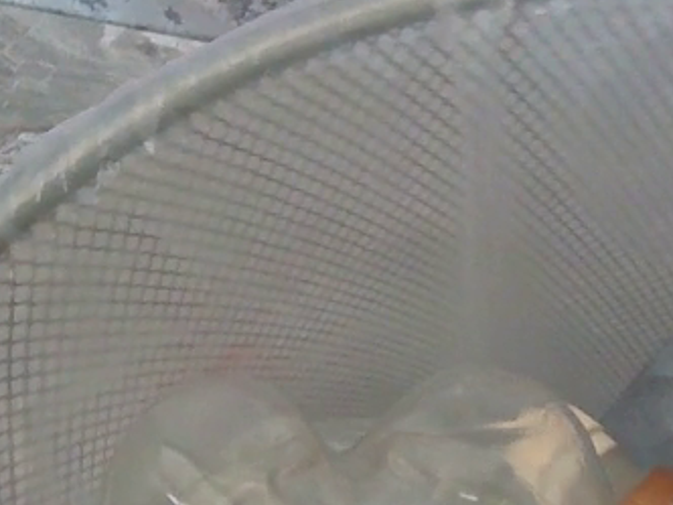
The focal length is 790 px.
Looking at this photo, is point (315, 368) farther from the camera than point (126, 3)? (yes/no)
no
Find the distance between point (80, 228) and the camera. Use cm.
12 cm
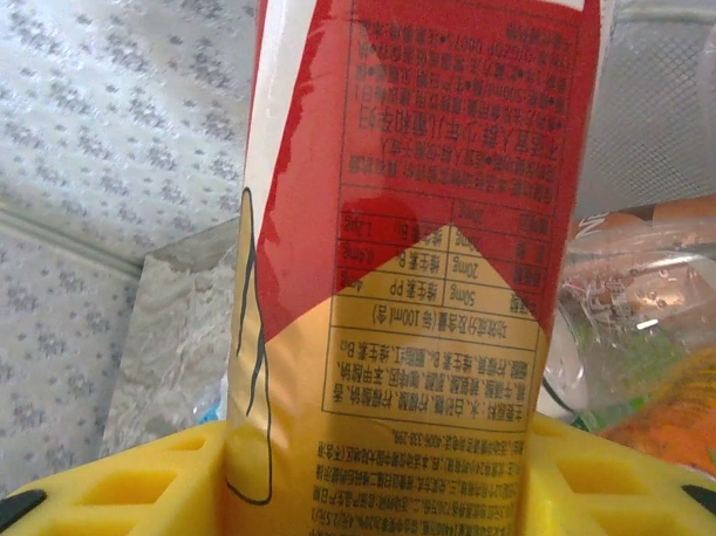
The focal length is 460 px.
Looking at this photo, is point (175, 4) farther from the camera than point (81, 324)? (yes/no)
no
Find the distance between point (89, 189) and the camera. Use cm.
70 cm
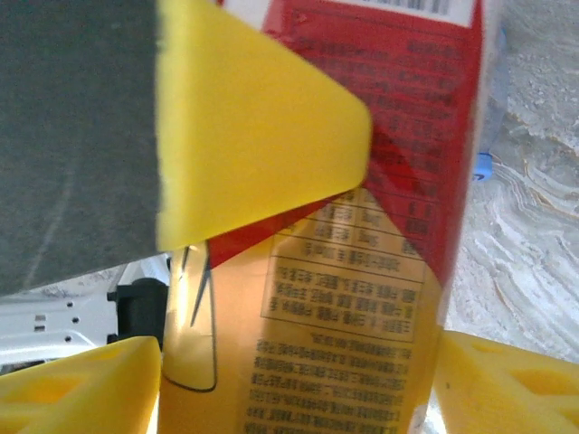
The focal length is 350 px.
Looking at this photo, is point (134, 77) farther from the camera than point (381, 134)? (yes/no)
no
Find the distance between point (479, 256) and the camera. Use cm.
29 cm
